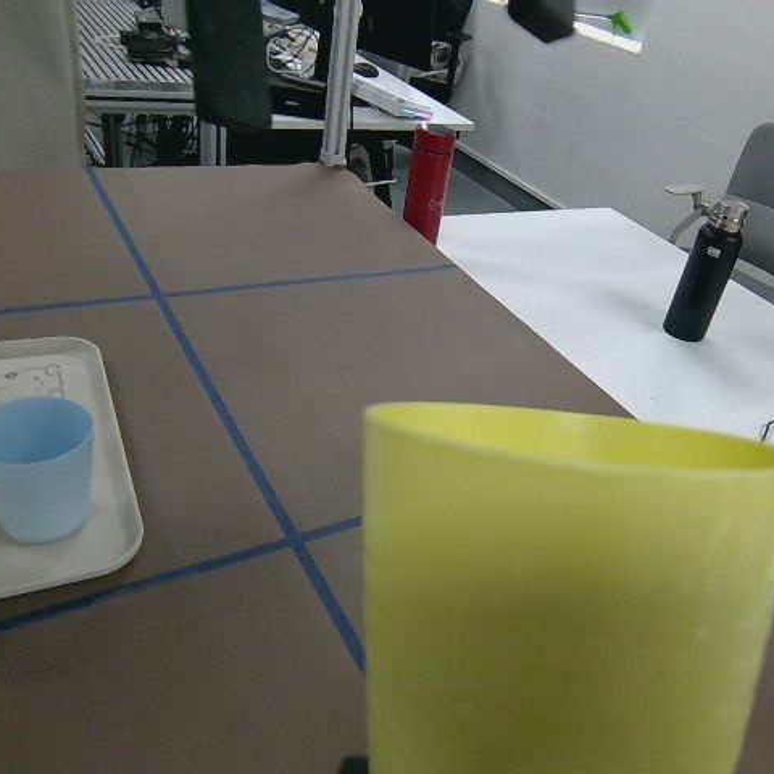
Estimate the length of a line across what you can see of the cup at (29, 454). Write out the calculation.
Real span ≈ 10.0 cm
Endpoints: (29, 399), (29, 542)
Span in pixels = 542 - 399 = 143 px
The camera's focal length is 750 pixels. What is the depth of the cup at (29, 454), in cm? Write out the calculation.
Depth = focal length · real span / span in pixels = 750 · 10.0 / 143 = 52.4 cm
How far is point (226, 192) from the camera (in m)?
1.11
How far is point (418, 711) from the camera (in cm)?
12.8
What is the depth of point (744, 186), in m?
2.47
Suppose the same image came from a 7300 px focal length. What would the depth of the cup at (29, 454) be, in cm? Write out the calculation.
Depth = focal length · real span / span in pixels = 7300 · 10.0 / 143 = 510.5 cm
